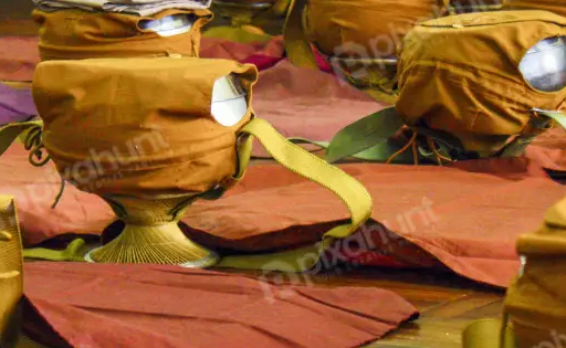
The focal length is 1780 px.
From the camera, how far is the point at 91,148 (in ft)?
9.12

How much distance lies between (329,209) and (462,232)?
0.27 meters

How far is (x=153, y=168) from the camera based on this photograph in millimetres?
2771

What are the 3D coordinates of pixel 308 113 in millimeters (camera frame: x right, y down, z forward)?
(63, -148, 4332)

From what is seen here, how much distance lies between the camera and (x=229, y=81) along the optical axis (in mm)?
2837

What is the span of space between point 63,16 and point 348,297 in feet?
4.17

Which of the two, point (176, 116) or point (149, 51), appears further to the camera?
point (149, 51)

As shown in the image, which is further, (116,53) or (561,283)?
(116,53)

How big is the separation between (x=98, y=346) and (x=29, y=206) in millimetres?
916

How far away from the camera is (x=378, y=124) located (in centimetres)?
358

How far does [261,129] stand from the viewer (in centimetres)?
282

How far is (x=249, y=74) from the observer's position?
2.89m

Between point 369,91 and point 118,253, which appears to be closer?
point 118,253

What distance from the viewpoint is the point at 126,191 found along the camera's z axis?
9.17 feet

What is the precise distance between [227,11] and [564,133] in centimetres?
187

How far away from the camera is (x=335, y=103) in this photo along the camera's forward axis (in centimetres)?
448

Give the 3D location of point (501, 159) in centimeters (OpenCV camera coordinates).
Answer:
(43, -3, 349)

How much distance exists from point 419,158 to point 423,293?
2.65 ft

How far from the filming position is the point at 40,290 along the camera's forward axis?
2.58 m

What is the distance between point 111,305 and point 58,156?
39 cm

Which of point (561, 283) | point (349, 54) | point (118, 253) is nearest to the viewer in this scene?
point (561, 283)

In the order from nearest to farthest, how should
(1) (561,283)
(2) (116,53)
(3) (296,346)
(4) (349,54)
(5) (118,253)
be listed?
(1) (561,283) → (3) (296,346) → (5) (118,253) → (2) (116,53) → (4) (349,54)

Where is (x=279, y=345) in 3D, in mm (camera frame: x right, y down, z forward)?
(-5, 232, 2405)
